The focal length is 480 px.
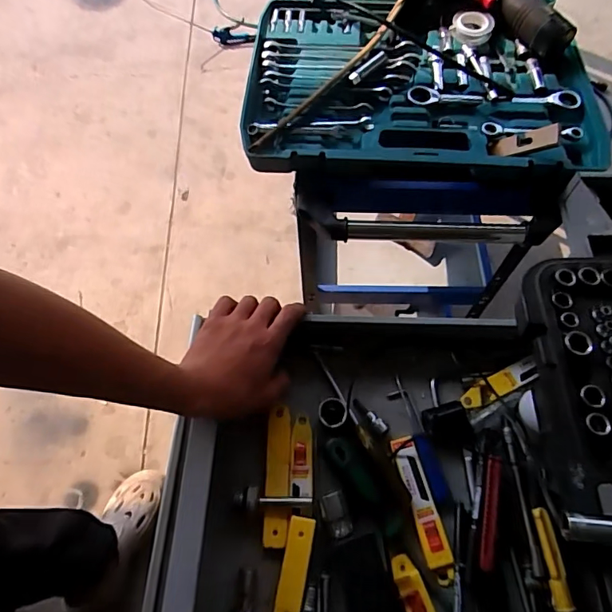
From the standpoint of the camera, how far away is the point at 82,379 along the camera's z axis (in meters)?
0.335

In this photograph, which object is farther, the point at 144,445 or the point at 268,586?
the point at 144,445

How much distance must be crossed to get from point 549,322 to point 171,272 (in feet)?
3.806

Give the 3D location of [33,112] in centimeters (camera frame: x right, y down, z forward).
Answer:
(-90.9, -64.5, 154.1)

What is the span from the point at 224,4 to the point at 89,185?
90.2cm

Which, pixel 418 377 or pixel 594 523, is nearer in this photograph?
pixel 594 523

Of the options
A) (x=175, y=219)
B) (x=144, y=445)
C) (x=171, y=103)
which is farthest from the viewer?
(x=171, y=103)

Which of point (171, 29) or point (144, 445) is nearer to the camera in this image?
point (144, 445)

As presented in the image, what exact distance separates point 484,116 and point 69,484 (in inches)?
44.67

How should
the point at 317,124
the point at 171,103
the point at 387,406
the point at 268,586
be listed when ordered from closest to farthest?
1. the point at 268,586
2. the point at 387,406
3. the point at 317,124
4. the point at 171,103

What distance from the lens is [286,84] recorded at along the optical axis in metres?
0.635

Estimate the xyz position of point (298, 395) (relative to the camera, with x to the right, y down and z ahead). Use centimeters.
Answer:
(-0.8, 9.5, 53.8)

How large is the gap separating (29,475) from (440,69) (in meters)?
1.195

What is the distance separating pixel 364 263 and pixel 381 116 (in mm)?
398

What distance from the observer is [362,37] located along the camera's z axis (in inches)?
26.84

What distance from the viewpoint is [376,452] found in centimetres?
49.9

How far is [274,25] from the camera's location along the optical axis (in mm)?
676

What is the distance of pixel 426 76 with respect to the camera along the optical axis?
63.1cm

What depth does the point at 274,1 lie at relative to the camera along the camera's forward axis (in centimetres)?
67.8

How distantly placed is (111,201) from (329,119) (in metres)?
1.012

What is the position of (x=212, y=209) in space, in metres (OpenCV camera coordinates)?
(-0.276, -0.289, 1.397)

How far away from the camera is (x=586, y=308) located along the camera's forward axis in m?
0.399

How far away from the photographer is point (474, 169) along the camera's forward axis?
0.562 m
